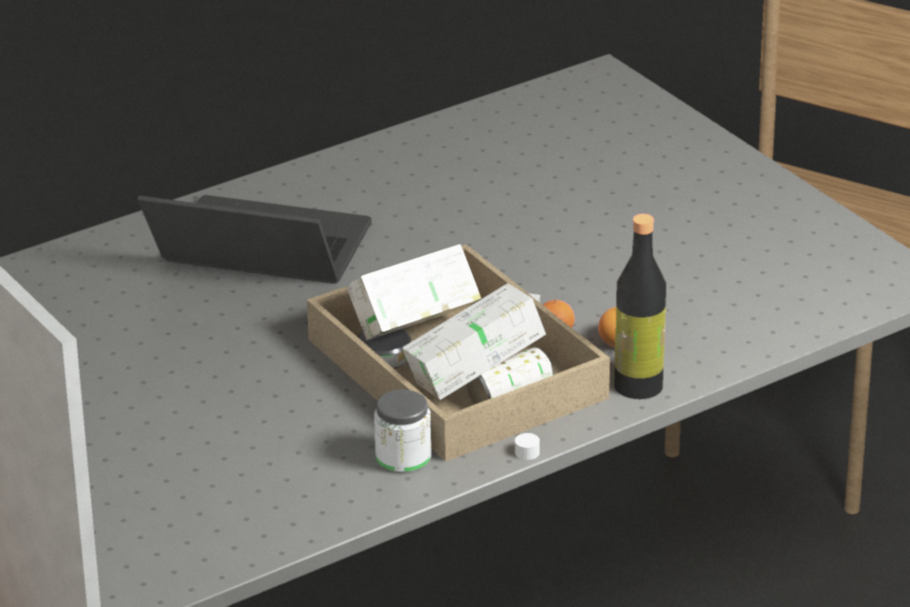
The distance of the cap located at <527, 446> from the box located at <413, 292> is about 0.35 metres.
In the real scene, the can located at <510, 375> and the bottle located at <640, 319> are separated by 0.22 metres, point to point.
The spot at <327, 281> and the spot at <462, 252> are 0.28 metres apart.
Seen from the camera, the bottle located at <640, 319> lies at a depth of 4.57 metres.
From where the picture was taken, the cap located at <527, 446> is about 4.51 metres away.
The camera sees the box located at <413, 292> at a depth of 4.71 metres.
